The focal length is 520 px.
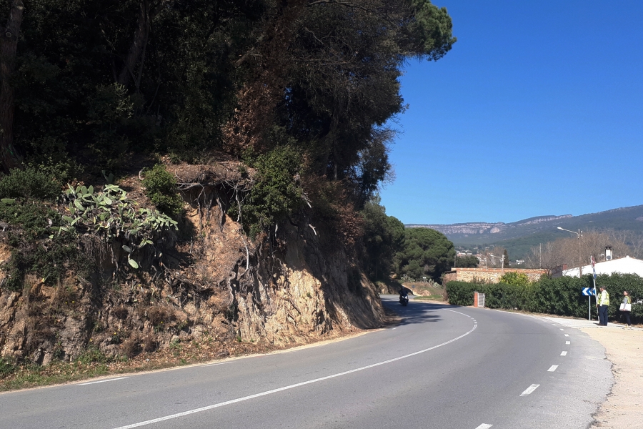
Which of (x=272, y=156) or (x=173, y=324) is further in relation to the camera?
(x=272, y=156)

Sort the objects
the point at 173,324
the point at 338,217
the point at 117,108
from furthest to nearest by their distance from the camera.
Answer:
the point at 338,217 > the point at 117,108 > the point at 173,324

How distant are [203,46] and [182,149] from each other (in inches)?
190

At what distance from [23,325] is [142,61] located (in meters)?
11.2

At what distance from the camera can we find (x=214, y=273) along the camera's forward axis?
15.4 meters

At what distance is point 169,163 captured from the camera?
16.9m

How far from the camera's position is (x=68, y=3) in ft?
56.2

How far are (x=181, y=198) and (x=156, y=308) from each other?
373 centimetres

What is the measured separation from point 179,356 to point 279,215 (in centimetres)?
643

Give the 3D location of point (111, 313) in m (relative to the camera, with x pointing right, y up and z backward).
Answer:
(-4.84, -2.28, -12.05)

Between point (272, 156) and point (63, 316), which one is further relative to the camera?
point (272, 156)

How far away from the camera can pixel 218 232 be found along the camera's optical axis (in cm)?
1669

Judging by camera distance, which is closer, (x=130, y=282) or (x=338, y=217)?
(x=130, y=282)

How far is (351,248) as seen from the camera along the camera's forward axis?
1116 inches

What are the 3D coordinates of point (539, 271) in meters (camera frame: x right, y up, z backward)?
(25.55, -6.67, -61.50)

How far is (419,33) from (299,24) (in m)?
8.13

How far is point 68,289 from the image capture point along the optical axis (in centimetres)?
1133

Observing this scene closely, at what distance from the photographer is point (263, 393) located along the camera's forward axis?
28.0ft

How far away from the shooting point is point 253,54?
20406mm

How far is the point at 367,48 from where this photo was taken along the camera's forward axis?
24.2m

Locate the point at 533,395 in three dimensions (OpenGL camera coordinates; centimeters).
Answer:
(354, -302, -876)

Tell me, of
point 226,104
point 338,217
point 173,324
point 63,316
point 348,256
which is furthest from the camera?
point 348,256

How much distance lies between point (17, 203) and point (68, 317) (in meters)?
2.95
